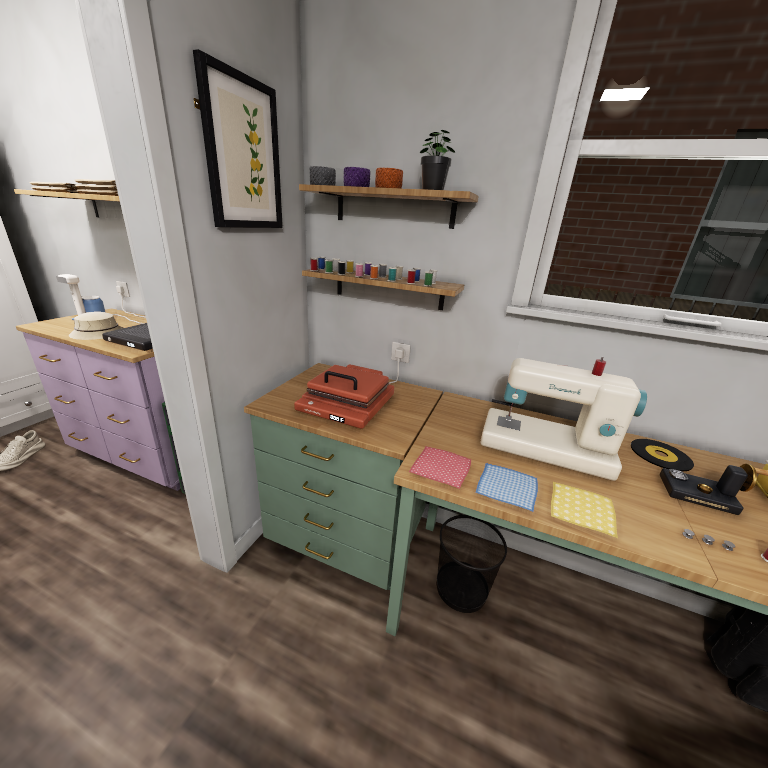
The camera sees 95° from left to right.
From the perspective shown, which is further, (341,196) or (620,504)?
(341,196)

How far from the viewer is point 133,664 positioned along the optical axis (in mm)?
1182

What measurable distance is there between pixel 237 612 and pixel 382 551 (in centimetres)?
61.6

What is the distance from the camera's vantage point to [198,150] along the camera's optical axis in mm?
987

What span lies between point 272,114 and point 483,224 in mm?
804

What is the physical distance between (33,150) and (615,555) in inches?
126.59

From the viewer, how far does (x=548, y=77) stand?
1040mm

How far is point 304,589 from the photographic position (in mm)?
1457

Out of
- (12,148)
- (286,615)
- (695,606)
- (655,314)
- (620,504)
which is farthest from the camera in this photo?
(12,148)

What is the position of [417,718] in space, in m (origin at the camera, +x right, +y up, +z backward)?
(0.105, -1.047, -1.103)

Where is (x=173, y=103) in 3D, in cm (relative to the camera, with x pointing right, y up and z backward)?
(-53.6, 71.5, -89.7)

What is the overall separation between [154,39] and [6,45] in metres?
1.851

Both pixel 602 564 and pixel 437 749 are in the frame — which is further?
pixel 602 564

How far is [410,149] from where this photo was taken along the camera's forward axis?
1247mm

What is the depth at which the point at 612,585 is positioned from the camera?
1.566 m

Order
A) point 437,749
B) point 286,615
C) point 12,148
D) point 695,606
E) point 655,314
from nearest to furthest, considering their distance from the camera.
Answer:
1. point 437,749
2. point 655,314
3. point 286,615
4. point 695,606
5. point 12,148

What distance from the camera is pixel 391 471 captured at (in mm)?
1152

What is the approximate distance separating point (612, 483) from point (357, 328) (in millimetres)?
1111

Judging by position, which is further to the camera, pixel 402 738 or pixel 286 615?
pixel 286 615

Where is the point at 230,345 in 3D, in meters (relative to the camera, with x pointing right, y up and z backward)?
(-0.548, 0.137, -1.256)

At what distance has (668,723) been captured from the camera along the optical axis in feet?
3.716

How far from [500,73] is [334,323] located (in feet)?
3.438

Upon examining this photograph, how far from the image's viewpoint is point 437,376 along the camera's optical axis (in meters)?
1.533
